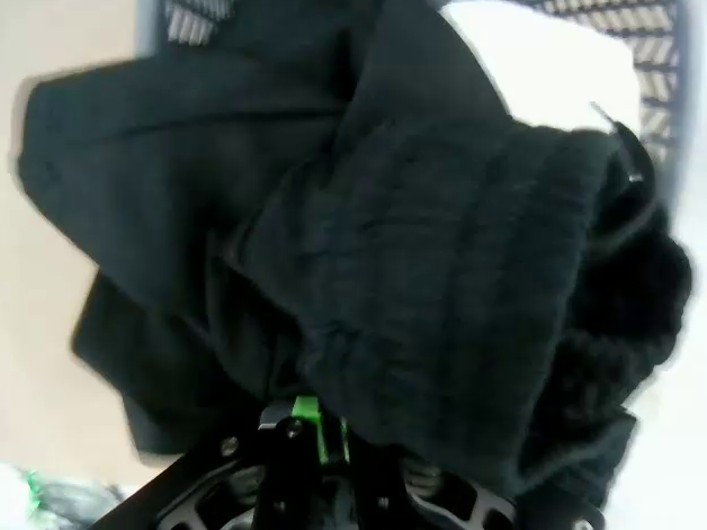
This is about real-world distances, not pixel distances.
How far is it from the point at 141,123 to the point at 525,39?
0.220 meters

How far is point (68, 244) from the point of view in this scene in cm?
24.2

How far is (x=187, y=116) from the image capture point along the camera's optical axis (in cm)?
15.1

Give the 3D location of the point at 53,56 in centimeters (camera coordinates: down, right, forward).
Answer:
(-13.5, -19.2, 18.7)

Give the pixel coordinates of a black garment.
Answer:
[365, 252]

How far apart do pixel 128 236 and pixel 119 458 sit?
0.320 meters

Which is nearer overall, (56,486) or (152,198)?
(152,198)

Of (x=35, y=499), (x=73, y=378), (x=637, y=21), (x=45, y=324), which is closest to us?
(x=637, y=21)

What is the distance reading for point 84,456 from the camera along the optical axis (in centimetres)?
33.6

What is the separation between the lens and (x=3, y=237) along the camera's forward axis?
23.0cm

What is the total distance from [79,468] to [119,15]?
0.445m

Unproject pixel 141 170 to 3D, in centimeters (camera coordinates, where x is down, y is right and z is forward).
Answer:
(-3.9, -8.7, 15.0)

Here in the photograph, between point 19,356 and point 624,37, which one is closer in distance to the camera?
point 624,37

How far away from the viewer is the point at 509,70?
0.220m

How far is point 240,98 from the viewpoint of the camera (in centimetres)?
15.1

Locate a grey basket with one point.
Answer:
(656, 116)

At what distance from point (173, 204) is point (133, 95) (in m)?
0.057

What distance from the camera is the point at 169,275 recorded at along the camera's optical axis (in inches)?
5.99

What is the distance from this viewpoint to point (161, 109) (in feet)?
0.495
